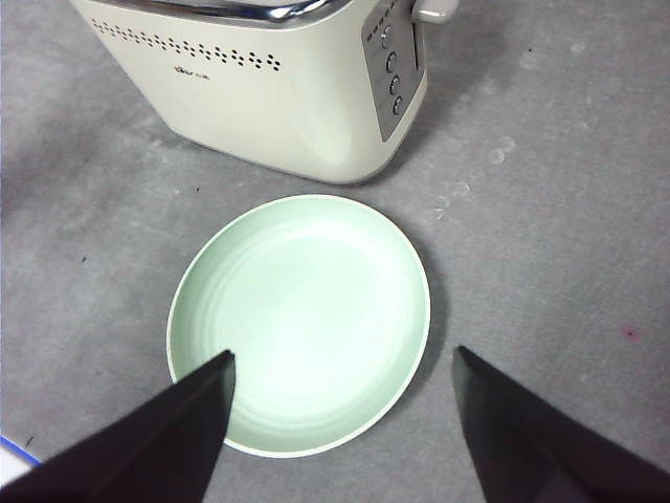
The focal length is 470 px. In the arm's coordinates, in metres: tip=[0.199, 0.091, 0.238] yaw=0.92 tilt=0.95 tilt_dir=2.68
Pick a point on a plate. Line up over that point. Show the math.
Plate: pixel (310, 285)
Spot straight below the gripper: (427, 470)
Error right in the picture ≈ -0.079 m
Error up in the picture ≈ 0.132 m
Picture right, in the arm's axes = (cos(yaw), sin(yaw)) = (cos(0.92), sin(0.92)) = (0.606, 0.796)
Picture up, in the arm's axes = (-sin(yaw), cos(yaw)) = (-0.796, 0.606)
Move = error right · picture right + error up · picture up = -0.079 · (0.606, 0.796) + 0.132 · (-0.796, 0.606) = (-0.153, 0.017) m
Target = tip + move = (0.199, 0.091) + (-0.153, 0.017) = (0.046, 0.108) m
Distance to move = √((-0.153)² + 0.017²) = 0.154 m
Lined up to begin with (within 0.02 m)? 0.154 ≥ 0.02, so no
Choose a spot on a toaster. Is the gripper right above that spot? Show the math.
Toaster: pixel (308, 88)
Spot straight below the gripper: (427, 470)
Error right in the picture ≈ -0.045 m
Error up in the picture ≈ 0.208 m
Picture right, in the arm's axes = (cos(yaw), sin(yaw)) = (cos(0.92), sin(0.92)) = (0.606, 0.796)
Picture up, in the arm's axes = (-sin(yaw), cos(yaw)) = (-0.796, 0.606)
Move = error right · picture right + error up · picture up = -0.045 · (0.606, 0.796) + 0.208 · (-0.796, 0.606) = (-0.193, 0.090) m
Target = tip + move = (0.199, 0.091) + (-0.193, 0.090) = (0.006, 0.181) m
Distance to move = √((-0.193)² + 0.090²) = 0.213 m
Lined up (within 0.02 m)? 0.213 ≥ 0.02, so no
